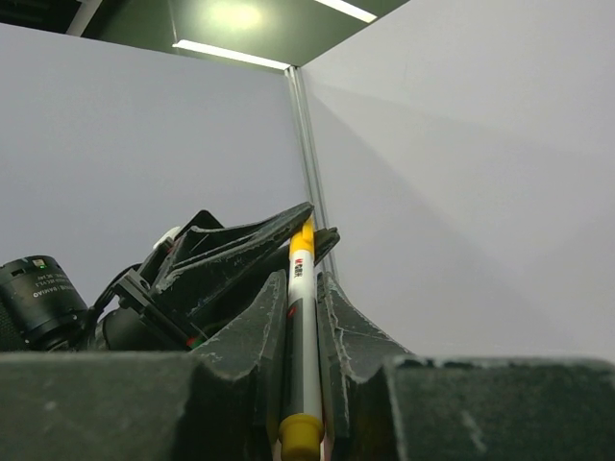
What's the distance between the spot at (175, 84) and the spot at (490, 135)?
[a] 102.9 cm [b] 24.2 cm [c] 39.2 cm [d] 63.5 cm
d
distance from camera to the spot at (340, 183)?
[a] 101.3 cm [b] 35.4 cm [c] 59.9 cm
a
distance the spot at (340, 183) and the spot at (22, 100)
[a] 18.2 cm [b] 9.6 cm [c] 34.4 cm [d] 65.2 cm
d
Say the depth of the spot at (490, 135).
[a] 74.3 cm [b] 119.3 cm
a
how far the spot at (576, 106) from the spot at (2, 78)
[a] 133.8 cm [b] 91.8 cm
b
Check which of the spot at (175, 84) and the spot at (2, 78) is farther from the camera.
[a] the spot at (175, 84) [b] the spot at (2, 78)
a
